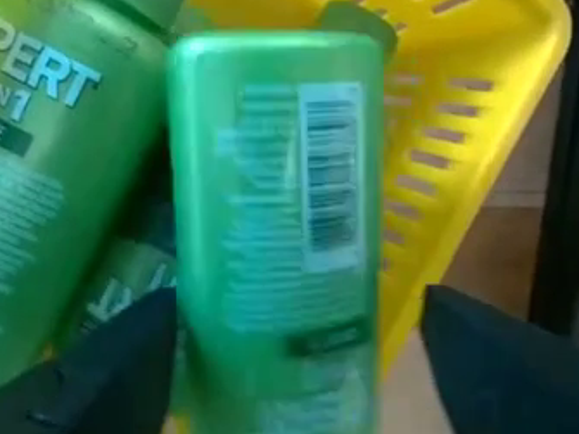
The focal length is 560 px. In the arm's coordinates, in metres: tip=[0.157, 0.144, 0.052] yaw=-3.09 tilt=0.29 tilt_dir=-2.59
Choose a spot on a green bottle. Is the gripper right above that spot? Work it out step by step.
Green bottle: at (272, 244)
Where the gripper would land: (310, 304)
Offset right in the picture ≈ -0.011 m
Offset up in the picture ≈ 0.016 m
Picture right, in the arm's axes = (cos(yaw), sin(yaw)) = (cos(-3.09), sin(-3.09)) = (-0.999, -0.052)
Picture up, in the arm's axes = (-sin(yaw), cos(yaw)) = (0.052, -0.999)
Move = offset right × picture right + offset up × picture up = -0.011 × (-0.999, -0.052) + 0.016 × (0.052, -0.999) = (0.012, -0.015) m
New position = tip + move = (0.157, 0.144) + (0.012, -0.015) = (0.169, 0.129) m
Distance to move = √(0.012² + (-0.015)²) = 0.019 m
Lined up (within 0.02 m)? 0.019 < 0.02, so yes
